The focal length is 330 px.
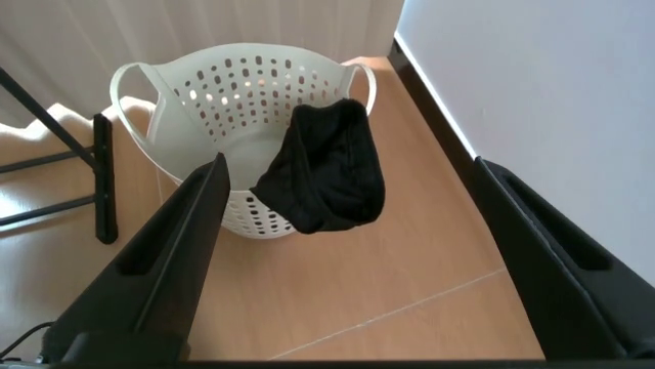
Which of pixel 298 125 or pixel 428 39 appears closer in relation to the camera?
pixel 298 125

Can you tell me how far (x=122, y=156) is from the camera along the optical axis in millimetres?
962

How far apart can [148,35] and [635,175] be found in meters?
1.099

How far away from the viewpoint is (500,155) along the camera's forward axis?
85.6 centimetres

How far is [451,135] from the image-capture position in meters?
1.021

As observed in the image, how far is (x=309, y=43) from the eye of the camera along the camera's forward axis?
1090mm

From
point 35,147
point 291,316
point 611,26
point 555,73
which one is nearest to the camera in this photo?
point 611,26

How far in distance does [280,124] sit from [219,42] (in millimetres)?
282

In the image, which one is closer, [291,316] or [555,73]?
[555,73]

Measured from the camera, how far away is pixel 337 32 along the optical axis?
108.7cm

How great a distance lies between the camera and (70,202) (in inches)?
34.03

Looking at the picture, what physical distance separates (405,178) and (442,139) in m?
0.190

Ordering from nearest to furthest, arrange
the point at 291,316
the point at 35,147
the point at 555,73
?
the point at 555,73 < the point at 291,316 < the point at 35,147

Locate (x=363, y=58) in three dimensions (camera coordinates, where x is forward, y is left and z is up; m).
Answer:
(1.222, -0.140, 0.460)

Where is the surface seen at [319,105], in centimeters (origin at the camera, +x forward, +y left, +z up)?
(81.2, 1.4, 19.2)

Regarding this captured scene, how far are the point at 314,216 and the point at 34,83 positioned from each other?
922 millimetres

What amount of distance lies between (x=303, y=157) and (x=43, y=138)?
93.1 centimetres

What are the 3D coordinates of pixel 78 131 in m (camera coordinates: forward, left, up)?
(0.994, 0.752, 0.158)

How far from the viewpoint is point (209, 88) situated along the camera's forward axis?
80.3 centimetres

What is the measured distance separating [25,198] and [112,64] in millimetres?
430

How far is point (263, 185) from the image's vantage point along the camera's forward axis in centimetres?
56.0

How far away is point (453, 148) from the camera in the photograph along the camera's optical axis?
1.029m

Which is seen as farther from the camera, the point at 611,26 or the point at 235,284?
the point at 235,284
